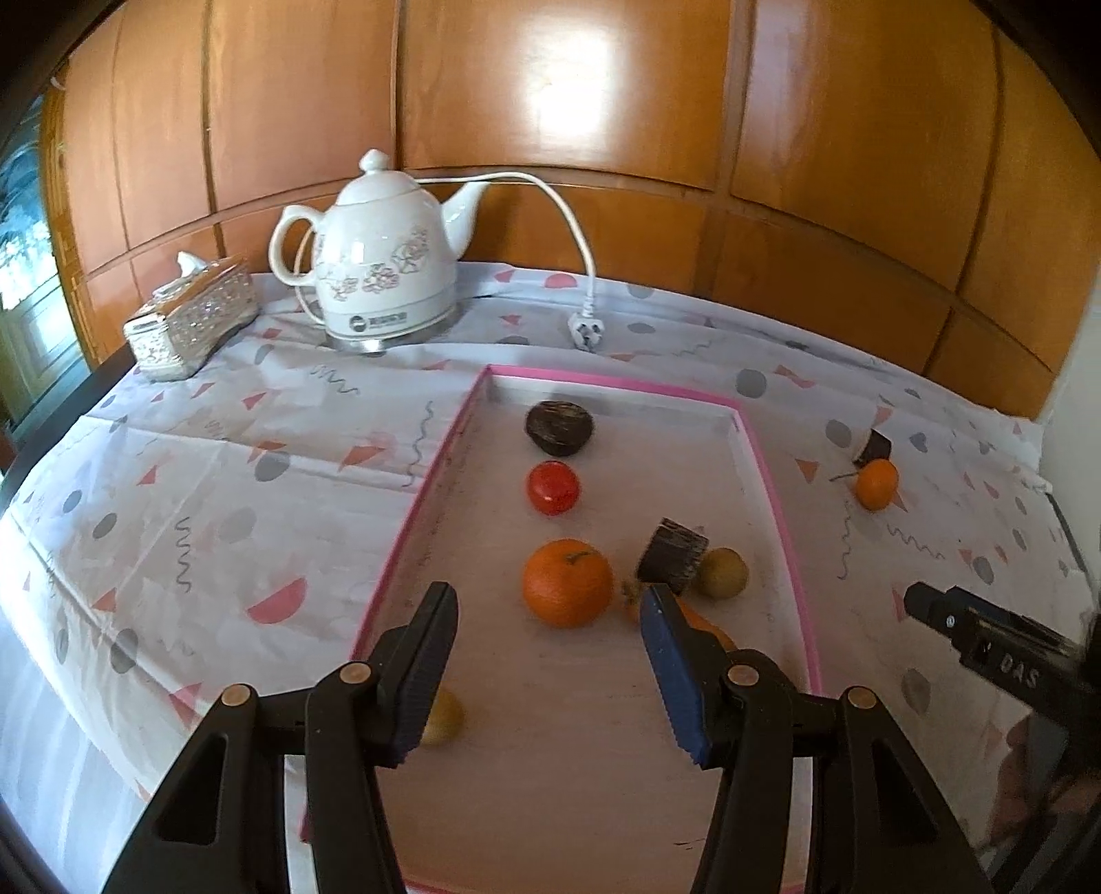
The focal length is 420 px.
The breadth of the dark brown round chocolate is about 0.04 m.
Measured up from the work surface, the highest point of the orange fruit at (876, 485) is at 0.03 m.
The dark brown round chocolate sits 0.26 m from the camera.
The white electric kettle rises 0.16 m from the work surface.
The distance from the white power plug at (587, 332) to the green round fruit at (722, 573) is 0.27 m.
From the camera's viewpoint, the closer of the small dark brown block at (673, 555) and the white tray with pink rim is the white tray with pink rim.
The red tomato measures 0.03 m across.
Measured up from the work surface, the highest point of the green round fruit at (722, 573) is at 0.03 m.
